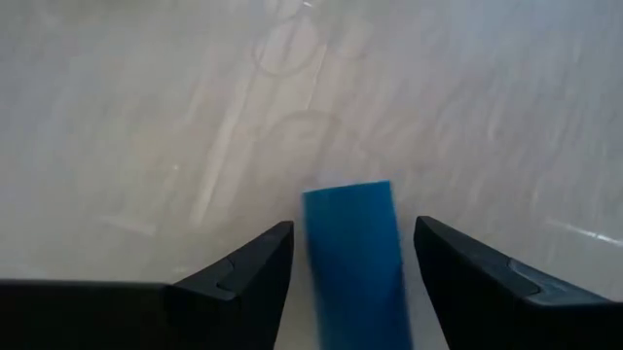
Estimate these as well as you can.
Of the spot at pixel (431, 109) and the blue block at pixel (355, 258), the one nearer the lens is the blue block at pixel (355, 258).
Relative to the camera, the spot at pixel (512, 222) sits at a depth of 5.1 in.
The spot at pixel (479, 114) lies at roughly 5.3 in from the camera.
